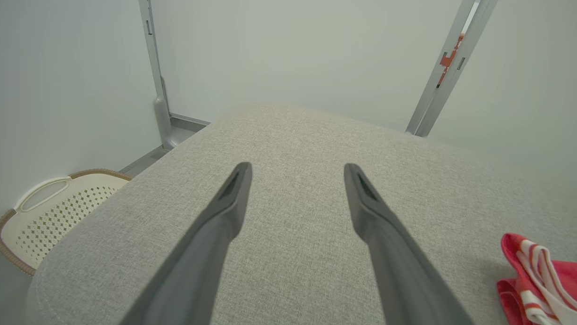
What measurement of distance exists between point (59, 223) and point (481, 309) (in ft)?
2.50

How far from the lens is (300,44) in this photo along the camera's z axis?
73.7cm

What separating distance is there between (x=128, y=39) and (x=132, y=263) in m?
0.62

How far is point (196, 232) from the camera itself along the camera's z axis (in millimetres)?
72

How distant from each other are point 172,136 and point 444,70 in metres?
0.91

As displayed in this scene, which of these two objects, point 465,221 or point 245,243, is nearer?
point 245,243

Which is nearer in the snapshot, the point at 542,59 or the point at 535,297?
the point at 535,297

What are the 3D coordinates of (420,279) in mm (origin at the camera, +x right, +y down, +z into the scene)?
(33, 30, 57)

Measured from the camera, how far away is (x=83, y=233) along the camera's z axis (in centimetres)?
23.1

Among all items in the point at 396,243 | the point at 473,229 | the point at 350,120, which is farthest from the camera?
the point at 350,120

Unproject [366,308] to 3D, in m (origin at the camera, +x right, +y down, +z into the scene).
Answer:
(0.068, 0.126, 0.197)

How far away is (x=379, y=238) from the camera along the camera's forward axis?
0.07 metres

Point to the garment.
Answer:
(544, 278)

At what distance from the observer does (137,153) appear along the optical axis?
721 mm

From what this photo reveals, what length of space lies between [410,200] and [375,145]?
5.35 inches

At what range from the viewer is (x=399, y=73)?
703 millimetres

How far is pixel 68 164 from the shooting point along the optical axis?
52.6 cm

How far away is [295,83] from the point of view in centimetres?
80.9
